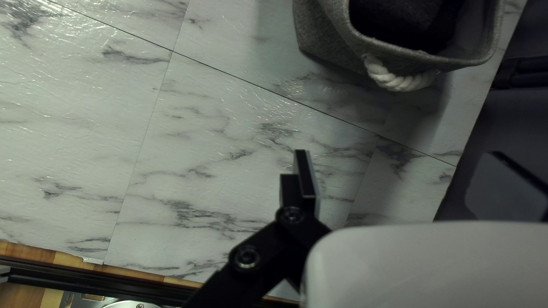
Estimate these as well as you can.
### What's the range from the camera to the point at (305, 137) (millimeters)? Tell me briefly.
I'd say 418 mm.

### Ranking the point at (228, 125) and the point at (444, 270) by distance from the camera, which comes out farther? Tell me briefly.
It's the point at (228, 125).

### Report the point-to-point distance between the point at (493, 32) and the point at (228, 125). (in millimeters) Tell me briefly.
Approximately 316 mm.

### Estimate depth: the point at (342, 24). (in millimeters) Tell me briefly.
Around 286 mm.

